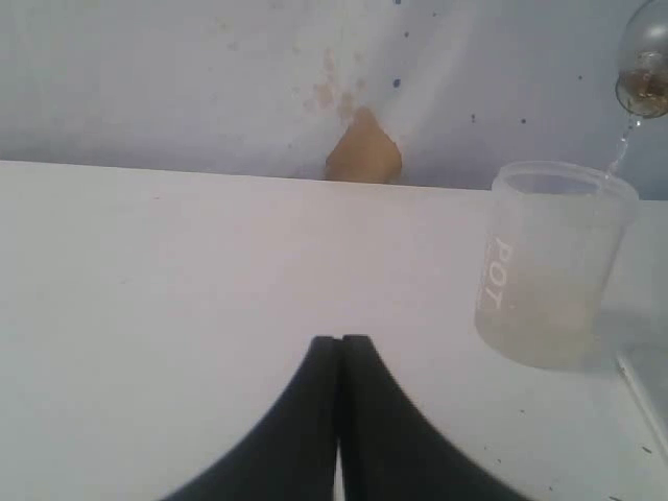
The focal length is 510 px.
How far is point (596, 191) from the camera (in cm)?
36.1
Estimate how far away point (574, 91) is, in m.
0.63
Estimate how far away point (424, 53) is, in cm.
60.9
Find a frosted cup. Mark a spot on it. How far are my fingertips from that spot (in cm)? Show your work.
Where the fingertips would meet: at (339, 364), depth ≈ 12.0 cm
Frosted cup: at (553, 273), depth ≈ 35.7 cm
Forward = object depth − fingertip depth = 35.7 − 12.0 = 23.7 cm
Right of the fingertips ≈ 15.1 cm
Down from the fingertips ≈ 0.0 cm
Straight-line distance = √(forward² + right² + down²) = √(23.7² + 15.1² + 0.0²) = 28.1 cm
